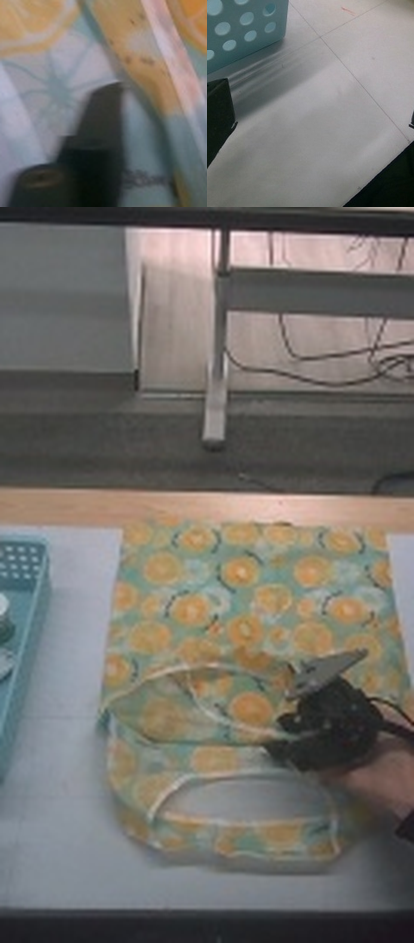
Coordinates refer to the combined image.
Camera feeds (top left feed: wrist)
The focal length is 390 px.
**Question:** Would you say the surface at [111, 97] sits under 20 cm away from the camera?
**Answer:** yes

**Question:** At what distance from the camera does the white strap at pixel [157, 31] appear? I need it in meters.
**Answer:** 0.099 m

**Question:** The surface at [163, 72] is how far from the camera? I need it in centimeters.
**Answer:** 9.4 cm

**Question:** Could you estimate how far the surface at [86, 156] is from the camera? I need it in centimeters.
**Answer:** 7.5 cm

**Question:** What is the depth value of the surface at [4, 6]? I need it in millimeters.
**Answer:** 112 mm

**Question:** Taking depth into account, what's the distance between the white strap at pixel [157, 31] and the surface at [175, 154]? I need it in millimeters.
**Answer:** 32 mm

